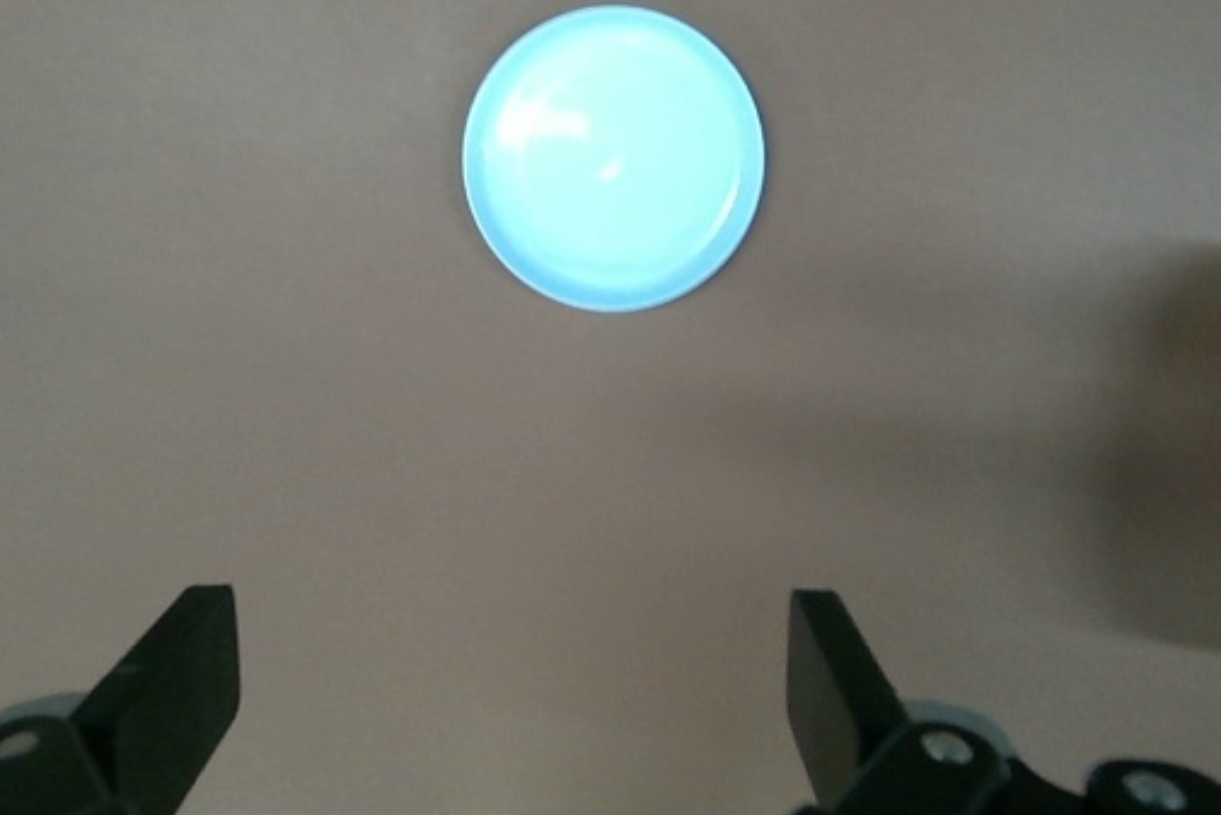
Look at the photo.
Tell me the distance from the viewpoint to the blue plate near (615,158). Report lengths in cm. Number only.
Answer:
59
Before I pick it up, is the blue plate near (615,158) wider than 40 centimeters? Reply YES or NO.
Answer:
NO.
